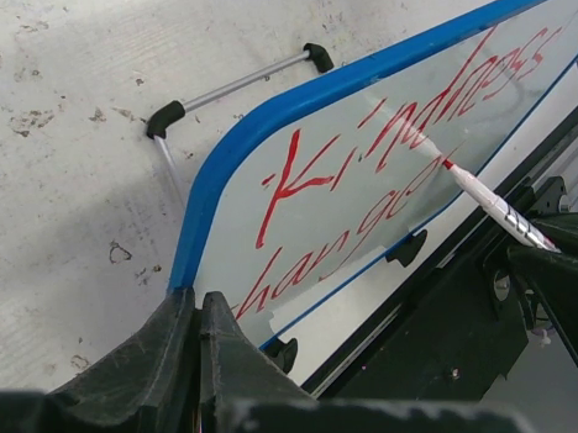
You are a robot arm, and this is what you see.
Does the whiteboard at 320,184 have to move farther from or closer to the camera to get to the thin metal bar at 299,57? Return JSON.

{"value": "farther"}

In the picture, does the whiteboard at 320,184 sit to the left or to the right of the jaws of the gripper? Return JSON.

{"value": "right"}

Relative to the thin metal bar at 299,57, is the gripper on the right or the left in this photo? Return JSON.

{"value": "left"}

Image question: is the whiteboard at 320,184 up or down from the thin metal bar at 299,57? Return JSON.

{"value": "down"}

